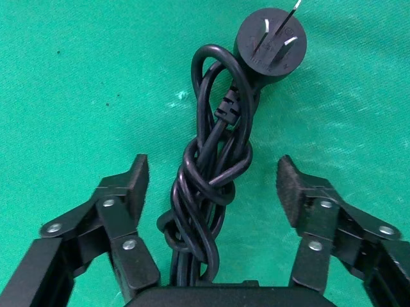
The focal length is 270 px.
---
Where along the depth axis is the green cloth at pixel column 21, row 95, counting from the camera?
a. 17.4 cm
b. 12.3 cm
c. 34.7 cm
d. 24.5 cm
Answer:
a.
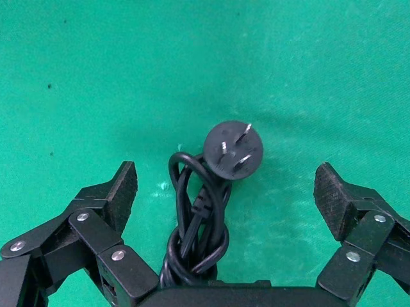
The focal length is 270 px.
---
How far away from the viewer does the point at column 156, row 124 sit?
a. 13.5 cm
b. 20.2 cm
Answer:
b.
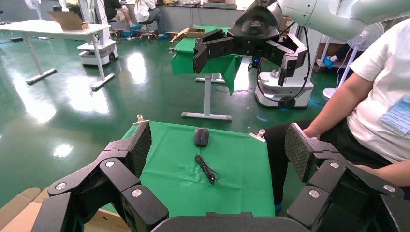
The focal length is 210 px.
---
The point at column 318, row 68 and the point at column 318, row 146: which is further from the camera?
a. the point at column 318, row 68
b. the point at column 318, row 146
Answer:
a.
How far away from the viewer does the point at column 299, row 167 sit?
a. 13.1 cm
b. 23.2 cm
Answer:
a.
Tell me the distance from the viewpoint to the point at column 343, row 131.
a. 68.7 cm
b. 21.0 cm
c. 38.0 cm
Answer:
a.
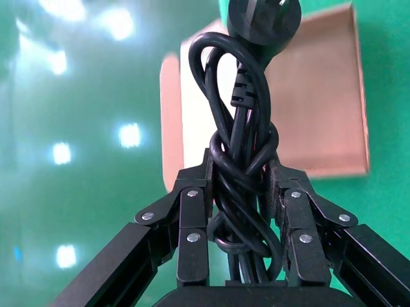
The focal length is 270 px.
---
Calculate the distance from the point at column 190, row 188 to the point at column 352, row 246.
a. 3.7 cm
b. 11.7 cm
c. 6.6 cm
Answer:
c.
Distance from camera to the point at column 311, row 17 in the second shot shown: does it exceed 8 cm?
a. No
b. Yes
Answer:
b.
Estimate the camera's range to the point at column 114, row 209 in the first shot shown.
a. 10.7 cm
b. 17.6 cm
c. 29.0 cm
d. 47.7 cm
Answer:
a.
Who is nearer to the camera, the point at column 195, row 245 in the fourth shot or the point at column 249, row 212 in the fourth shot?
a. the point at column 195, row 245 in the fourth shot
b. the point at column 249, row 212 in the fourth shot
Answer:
a.
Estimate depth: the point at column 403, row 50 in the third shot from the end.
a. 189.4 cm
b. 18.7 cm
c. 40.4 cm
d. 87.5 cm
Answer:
b.
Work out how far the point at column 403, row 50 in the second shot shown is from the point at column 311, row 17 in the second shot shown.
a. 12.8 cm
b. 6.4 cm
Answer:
b.
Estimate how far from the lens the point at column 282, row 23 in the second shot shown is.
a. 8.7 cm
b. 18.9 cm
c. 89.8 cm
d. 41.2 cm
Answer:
b.
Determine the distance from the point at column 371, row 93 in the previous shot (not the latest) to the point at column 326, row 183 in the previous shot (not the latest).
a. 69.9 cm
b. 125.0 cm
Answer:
a.
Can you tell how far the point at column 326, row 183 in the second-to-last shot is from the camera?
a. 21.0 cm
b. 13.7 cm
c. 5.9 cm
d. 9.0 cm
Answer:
d.
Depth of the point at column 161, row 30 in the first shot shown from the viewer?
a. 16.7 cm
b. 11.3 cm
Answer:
a.
